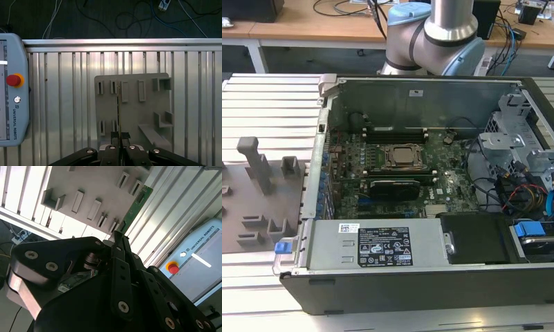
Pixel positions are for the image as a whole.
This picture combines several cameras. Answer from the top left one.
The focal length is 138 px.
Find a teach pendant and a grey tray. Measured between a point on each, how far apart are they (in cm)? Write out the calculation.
Teach pendant: at (12, 90), depth ≈ 34.9 cm
Grey tray: at (145, 110), depth ≈ 38.0 cm
Gap across the image ≈ 35.4 cm
Depth gap = 38.0 - 34.9 = 3.1 cm
Total distance = √(gap across the image² + depth gap²) = √(35.4² + 3.1²) = 35.5 cm
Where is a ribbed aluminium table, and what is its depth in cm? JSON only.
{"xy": [62, 103], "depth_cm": 38.6}
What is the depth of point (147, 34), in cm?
122.9
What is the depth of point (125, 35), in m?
1.222
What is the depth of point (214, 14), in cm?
125.4
